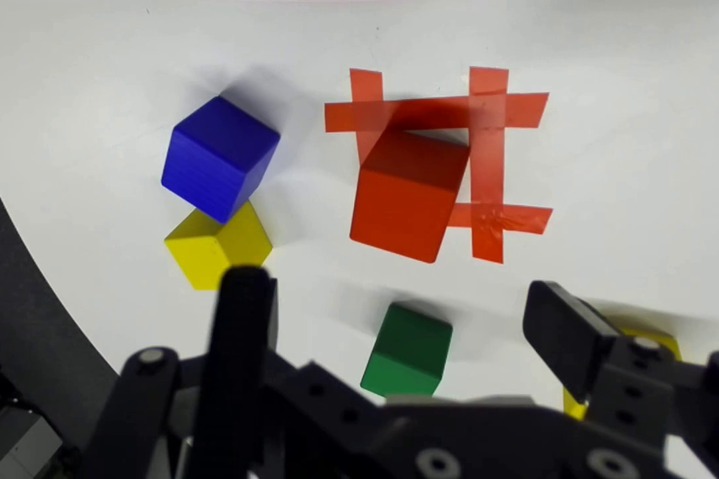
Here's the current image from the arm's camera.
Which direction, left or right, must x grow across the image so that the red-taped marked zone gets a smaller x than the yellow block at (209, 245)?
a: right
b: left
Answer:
b
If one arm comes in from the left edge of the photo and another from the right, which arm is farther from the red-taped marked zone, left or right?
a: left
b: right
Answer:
a
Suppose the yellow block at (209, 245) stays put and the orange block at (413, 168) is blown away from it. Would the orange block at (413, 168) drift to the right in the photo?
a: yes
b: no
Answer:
a
